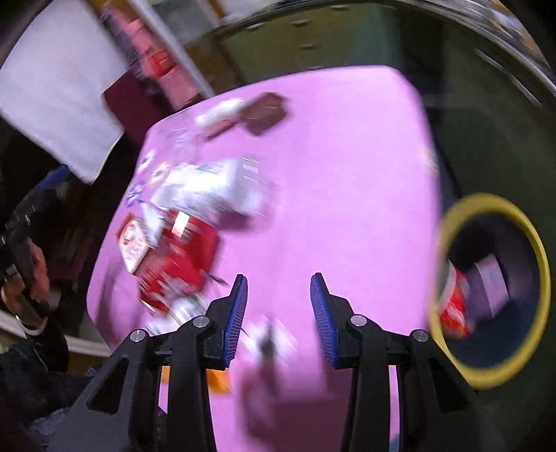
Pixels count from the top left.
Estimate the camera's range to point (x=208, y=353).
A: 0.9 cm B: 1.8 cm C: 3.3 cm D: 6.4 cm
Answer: D
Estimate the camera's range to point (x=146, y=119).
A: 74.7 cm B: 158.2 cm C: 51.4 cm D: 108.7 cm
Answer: D
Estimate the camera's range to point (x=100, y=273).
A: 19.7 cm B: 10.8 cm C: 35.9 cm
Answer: C
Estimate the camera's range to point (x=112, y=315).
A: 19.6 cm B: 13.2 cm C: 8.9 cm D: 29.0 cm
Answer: D
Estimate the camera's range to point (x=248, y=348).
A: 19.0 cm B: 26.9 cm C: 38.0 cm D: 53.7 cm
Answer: A
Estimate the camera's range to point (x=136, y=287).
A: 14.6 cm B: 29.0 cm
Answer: B
